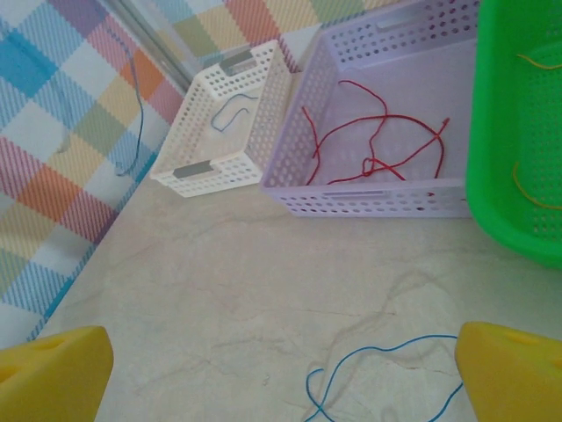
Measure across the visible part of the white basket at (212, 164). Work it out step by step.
True span ≈ 32.3 cm
Opposite edges: (196, 195), (267, 42)
Span in the image = √((267 - 196)² + (195 - 42)²) = 169 px
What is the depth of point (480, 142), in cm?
30.2
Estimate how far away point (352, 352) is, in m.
0.352
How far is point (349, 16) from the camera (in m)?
0.575
